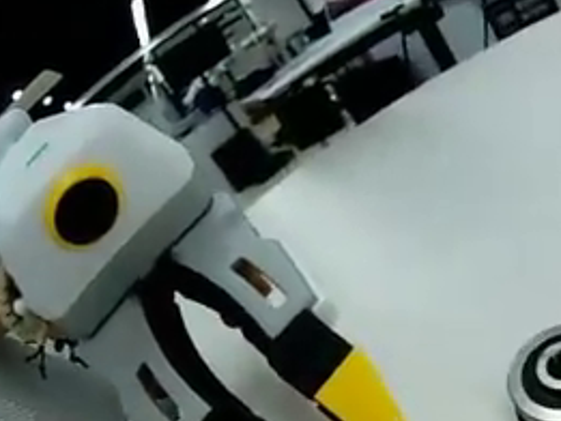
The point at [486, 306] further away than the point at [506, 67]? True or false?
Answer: False.
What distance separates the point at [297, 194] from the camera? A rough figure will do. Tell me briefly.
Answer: 49 cm or so.
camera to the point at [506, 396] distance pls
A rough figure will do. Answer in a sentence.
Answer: The depth is 14 cm.
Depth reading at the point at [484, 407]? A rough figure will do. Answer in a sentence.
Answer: The camera is 14 cm from the point at [484, 407].
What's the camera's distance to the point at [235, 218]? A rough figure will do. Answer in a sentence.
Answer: I'd say 17 cm.
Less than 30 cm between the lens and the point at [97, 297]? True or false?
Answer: True.
